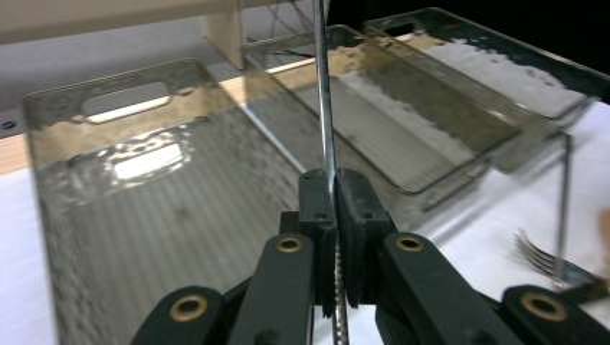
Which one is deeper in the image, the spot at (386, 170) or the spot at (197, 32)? The spot at (197, 32)
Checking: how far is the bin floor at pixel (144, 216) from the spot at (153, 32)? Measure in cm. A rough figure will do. About 222cm
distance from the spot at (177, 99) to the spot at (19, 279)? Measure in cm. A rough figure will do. About 21cm
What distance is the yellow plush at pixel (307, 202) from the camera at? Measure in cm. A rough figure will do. Not in this picture
